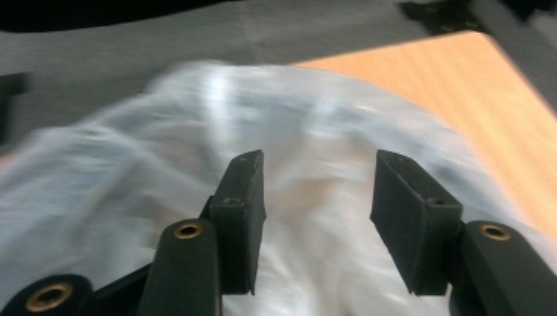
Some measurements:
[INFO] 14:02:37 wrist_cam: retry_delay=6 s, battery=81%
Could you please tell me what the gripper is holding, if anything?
Nothing; the jaws are open.
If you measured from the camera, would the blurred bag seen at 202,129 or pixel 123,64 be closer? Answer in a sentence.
Of the two, the blurred bag seen at 202,129 and pixel 123,64, the one nearest the camera is the blurred bag seen at 202,129.
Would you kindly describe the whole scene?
A black two-jaw gripper reaches in from the bottom of the view, in front of a blurry, translucent whitish plastic bag. Behind the bag is a light wood-coloured surface, with a grey area and some dark shapes in the background.
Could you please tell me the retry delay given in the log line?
6 s
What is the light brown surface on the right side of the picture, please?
It looks like a wooden tabletop.
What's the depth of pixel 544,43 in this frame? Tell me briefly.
The camera is separated from pixel 544,43 by 1478 mm.
